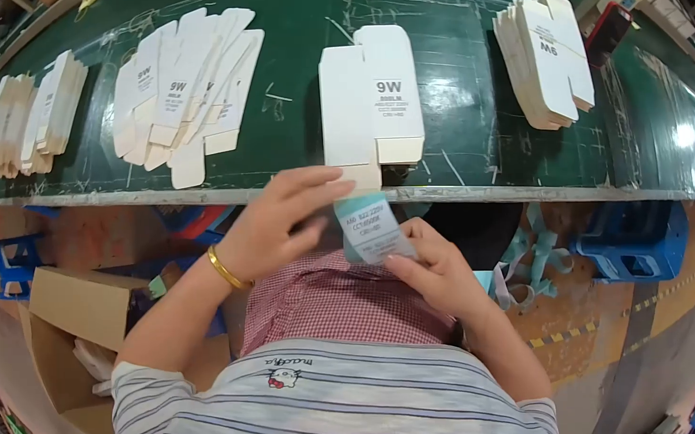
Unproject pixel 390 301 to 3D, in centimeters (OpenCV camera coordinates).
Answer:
(5.2, 10.2, 33.9)

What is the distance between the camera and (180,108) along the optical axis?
14.82 inches

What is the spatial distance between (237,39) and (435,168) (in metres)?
0.37

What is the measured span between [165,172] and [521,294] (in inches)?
52.07

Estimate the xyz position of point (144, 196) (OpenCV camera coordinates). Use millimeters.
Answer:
(-319, -29, 382)

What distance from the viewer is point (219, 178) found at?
38.6cm

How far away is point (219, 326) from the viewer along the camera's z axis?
1.05 m

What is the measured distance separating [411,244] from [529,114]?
0.944ft

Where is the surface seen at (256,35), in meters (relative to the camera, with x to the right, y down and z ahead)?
(-0.145, -0.296, 0.396)

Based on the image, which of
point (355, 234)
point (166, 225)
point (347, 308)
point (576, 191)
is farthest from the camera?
point (166, 225)

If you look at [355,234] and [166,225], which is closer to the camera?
[355,234]

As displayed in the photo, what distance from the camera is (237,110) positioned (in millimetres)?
389

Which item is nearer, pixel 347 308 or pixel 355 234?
pixel 355 234

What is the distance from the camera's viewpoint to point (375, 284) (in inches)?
14.24

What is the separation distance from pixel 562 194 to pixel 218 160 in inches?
21.43

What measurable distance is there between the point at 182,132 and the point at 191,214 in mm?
322

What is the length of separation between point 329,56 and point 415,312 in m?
0.34

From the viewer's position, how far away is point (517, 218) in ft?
1.71

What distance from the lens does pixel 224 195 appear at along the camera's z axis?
0.39 meters

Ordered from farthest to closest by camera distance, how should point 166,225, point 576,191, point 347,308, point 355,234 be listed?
point 166,225 → point 576,191 → point 347,308 → point 355,234

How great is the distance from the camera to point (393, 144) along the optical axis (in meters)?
0.34

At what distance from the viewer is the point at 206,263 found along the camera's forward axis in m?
0.27
